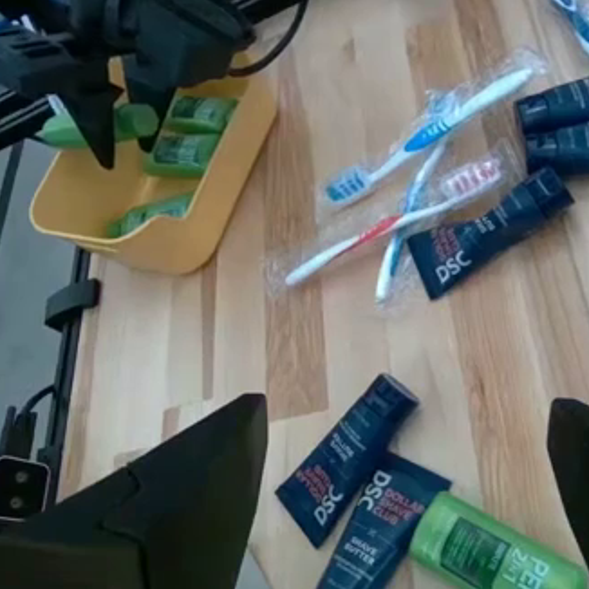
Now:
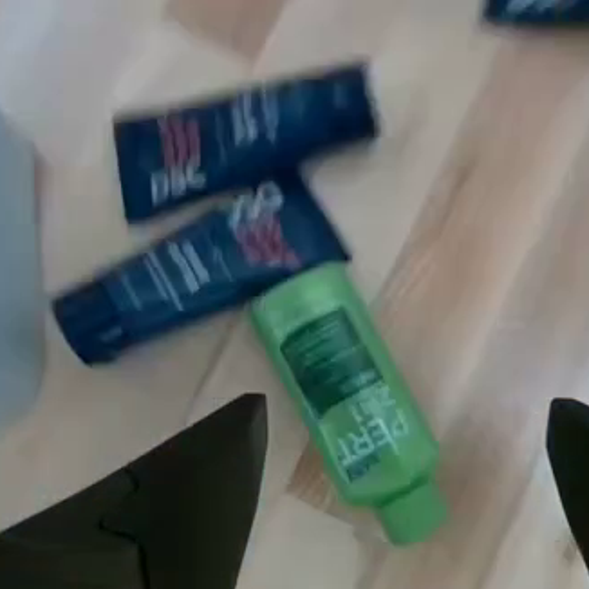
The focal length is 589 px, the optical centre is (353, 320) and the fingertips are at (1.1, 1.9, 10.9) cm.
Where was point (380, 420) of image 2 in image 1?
[526, 571]
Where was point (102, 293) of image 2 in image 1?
out of view
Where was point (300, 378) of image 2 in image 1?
[464, 576]
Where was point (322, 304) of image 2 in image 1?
[448, 520]
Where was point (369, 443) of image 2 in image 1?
out of view
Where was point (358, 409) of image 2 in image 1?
[509, 573]
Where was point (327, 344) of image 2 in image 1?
[466, 543]
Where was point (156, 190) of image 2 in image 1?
[320, 517]
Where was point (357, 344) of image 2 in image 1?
[482, 532]
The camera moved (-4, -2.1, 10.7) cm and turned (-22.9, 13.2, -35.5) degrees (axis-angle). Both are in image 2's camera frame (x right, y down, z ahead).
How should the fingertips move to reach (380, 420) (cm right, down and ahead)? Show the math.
In image 1: (526, 571)
Lens distortion: small
With the camera's turn undone = (526, 571) rotated by (22.9, -13.2, 35.5) degrees = (293, 340)
Shift in x = 293 − 380 = -87 px
Pixels from centre = 293 − 353 = -60 px
Depth = (focal length × move right − pixels from centre × move ahead) ÷ shift = (589 × (-4) − (-60) × 10.7) ÷ (-87) = (-2356 − (-642)) ÷ (-87) = -1714 ÷ (-87) = 19.7 cm
Right of the camera = (x − centre x) × depth ÷ focal length = (380 − 353) × 19.7 ÷ 589 = 0.9 cm
Down from the camera = (y − centre y) × depth ÷ focal length = (420 − 320) × 19.7 ÷ 589 = 3.3 cm
From the fingertips = (right, down, depth) − fingertips = (0.9, 3.3, 19.7) − (1.1, 1.9, 10.9) = (-0.2, 1.4, 8.8) cm
Would closing now pinch that exact spot? no
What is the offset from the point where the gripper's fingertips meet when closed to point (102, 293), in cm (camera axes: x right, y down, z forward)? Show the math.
In image 1: out of view, so can't triangulate
Estimated depth ≈ 19.8 cm
Right of the camera = (x − centre x) × depth ÷ focal length = (102 − 353) × 19.8 ÷ 589 = -8.4 cm
Down from the camera = (y − centre y) × depth ÷ focal length = (293 − 320) × 19.8 ÷ 589 = -0.9 cm
From the fingertips = (right, down, depth) − fingertips = (-8.4, -0.9, 19.8) − (1.1, 1.9, 10.9) = (-9.5, -2.8, 8.9) cm
Would closing now pinch that exact spot? no
